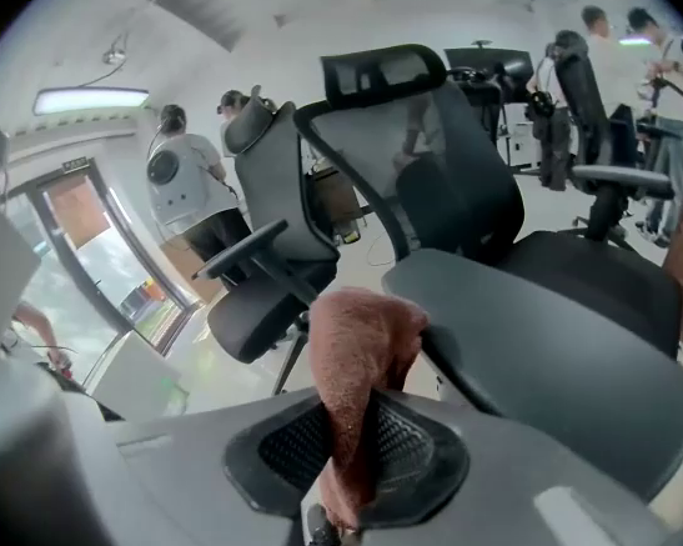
Does the cloth near (358,337) sit beyond the 2 inches mark from the camera? Yep.
Can you tell how far the spot at pixel (337,228) is from the camera (inches)? Roughly 83.0 inches.
How far is the spot at pixel (186,194) located from the cloth near (358,337) (inches)? Roughly 46.0 inches.
The spot at pixel (196,379) is how far from the camera (inches)? Roughly 45.7 inches.
Between the spot at pixel (436,239) and the spot at pixel (337,228), what's the distance (inches)? Roughly 70.4 inches.
So how far away from us is the spot at pixel (190,195) in this picture (inches)? Roughly 32.6 inches.
